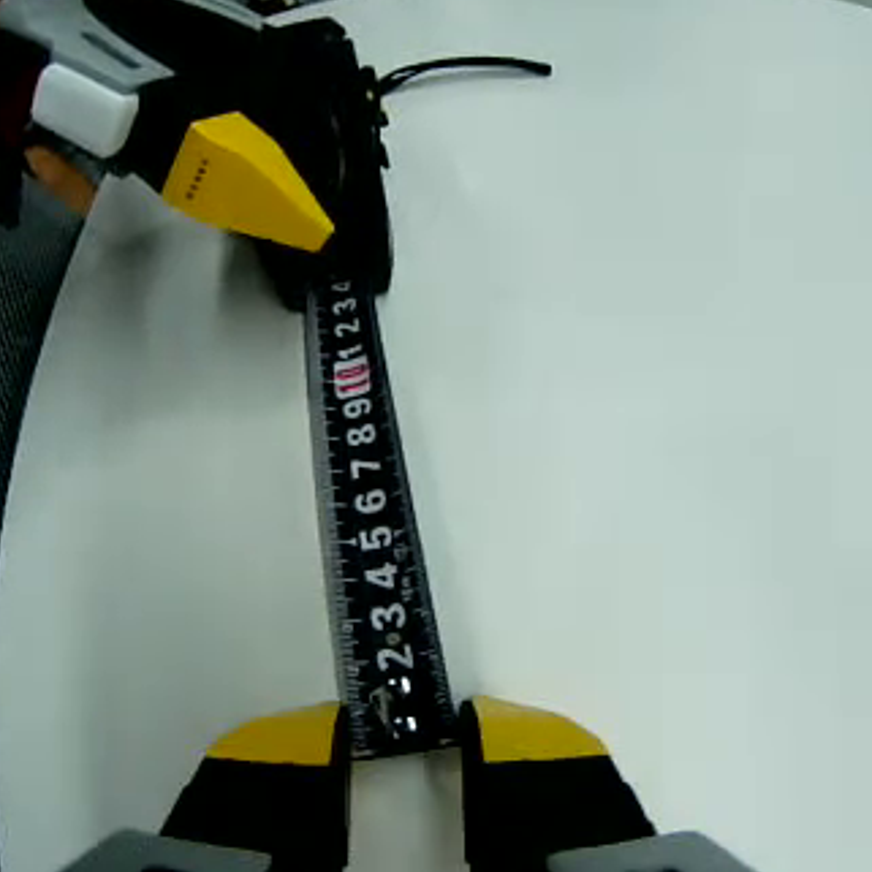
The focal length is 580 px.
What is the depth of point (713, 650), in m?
0.124
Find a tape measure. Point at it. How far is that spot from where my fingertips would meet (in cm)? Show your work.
Where the fingertips would meet: at (429, 694), depth ≈ 12.5 cm
Tape measure: at (397, 699), depth ≈ 11.6 cm
Forward = object depth − fingertip depth = 11.6 − 12.5 = -0.9 cm
Right of the fingertips ≈ -0.7 cm
Down from the fingertips ≈ -0.3 cm
Straight-line distance = √(forward² + right² + down²) = √((-0.9)² + (-0.7)² + (-0.3)²) = 1.2 cm
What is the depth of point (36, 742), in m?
0.130
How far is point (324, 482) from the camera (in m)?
0.148
